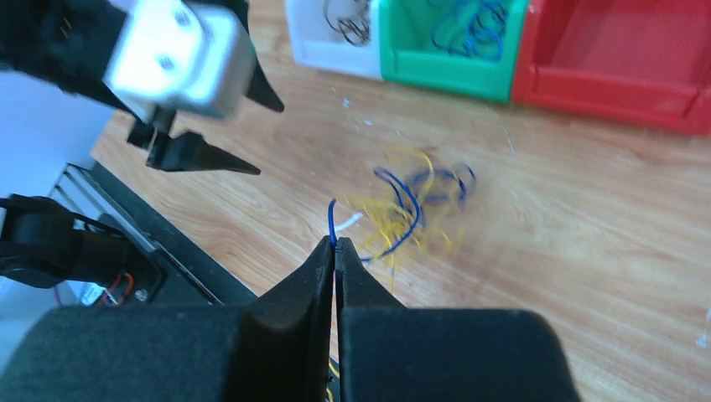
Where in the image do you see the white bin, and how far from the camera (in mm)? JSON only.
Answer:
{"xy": [327, 57], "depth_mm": 377}

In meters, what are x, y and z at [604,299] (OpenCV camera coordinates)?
(0.167, 0.067, 0.237)

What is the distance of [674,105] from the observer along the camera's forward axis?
219mm

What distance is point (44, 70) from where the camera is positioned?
19.0 centimetres

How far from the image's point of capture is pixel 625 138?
0.260 metres

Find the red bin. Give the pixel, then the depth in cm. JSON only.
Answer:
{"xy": [604, 92], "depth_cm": 23.9}

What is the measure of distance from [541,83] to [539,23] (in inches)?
1.59

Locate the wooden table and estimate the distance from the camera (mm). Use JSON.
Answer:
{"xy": [587, 218], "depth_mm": 256}

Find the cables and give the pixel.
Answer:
(412,203)

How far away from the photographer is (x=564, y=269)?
253mm

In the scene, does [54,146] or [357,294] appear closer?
[357,294]

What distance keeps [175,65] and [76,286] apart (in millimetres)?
536

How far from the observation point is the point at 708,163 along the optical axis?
23.4cm

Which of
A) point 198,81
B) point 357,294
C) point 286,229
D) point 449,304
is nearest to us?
point 357,294

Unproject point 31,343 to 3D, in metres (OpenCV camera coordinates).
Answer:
(-0.028, 0.013, 0.031)

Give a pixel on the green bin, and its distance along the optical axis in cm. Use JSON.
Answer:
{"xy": [444, 79], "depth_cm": 30.5}

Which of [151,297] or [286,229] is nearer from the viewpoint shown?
[286,229]

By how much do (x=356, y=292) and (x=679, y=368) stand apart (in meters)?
0.241

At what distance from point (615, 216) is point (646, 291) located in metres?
0.051

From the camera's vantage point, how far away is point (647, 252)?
0.767ft

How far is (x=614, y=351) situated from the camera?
0.226 m

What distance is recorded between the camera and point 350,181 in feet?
1.183
